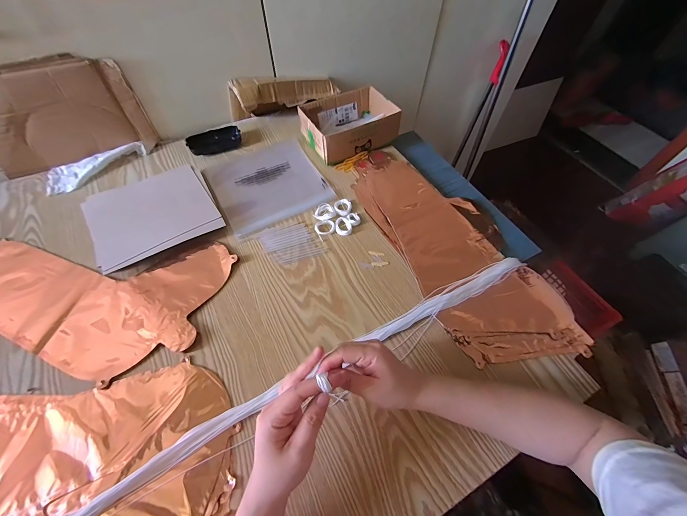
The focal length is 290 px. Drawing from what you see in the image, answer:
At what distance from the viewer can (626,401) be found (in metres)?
0.586

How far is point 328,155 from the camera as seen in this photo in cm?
58.9

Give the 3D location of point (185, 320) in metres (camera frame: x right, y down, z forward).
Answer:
(-0.230, 0.092, 0.429)

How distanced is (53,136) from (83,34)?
0.206m

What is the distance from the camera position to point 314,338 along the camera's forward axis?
424 millimetres

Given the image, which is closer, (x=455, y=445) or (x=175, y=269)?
(x=455, y=445)

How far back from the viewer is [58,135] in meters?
0.574

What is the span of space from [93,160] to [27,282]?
0.906ft

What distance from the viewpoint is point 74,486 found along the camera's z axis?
1.074ft

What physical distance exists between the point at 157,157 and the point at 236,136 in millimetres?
173

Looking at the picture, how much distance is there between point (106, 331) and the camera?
41.7cm

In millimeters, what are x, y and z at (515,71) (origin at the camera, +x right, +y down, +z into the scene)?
(681, -738, 1160)

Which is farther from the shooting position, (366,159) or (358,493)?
(366,159)

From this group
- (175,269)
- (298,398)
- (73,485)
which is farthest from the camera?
(175,269)

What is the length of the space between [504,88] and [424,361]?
51.90 inches

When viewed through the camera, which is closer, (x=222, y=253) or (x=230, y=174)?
(x=222, y=253)

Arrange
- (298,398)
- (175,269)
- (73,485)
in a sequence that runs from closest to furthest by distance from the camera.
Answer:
(298,398), (73,485), (175,269)

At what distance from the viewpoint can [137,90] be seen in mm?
574

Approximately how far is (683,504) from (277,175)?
0.651 m

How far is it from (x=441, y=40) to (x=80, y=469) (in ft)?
4.886

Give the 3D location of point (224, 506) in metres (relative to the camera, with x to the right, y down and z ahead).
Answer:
(-0.130, 0.272, 0.320)

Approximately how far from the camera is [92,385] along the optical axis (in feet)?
1.250

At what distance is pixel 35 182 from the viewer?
0.583 m
